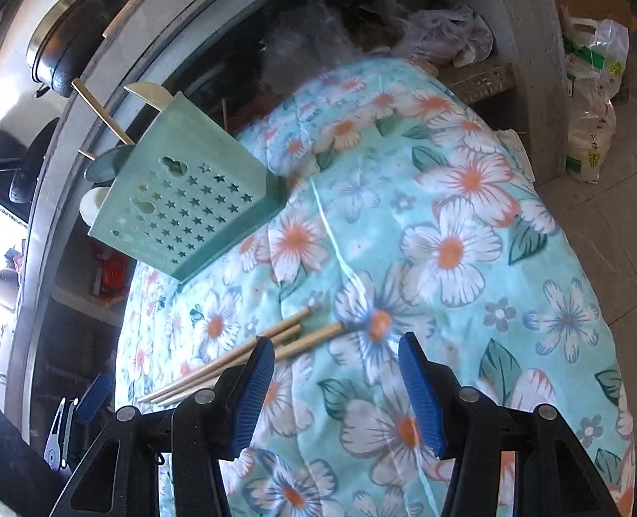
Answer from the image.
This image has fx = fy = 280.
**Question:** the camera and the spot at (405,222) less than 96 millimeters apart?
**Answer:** No.

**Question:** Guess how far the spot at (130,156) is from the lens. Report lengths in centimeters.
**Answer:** Looks like 18.4 centimeters.

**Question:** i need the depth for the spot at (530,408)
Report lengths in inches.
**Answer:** About 3.6 inches.

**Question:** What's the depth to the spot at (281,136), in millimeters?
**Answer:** Approximately 323 millimeters.

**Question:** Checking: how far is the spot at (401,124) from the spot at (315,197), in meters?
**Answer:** The distance is about 0.102 meters.

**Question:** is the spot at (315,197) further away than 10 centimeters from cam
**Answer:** Yes.

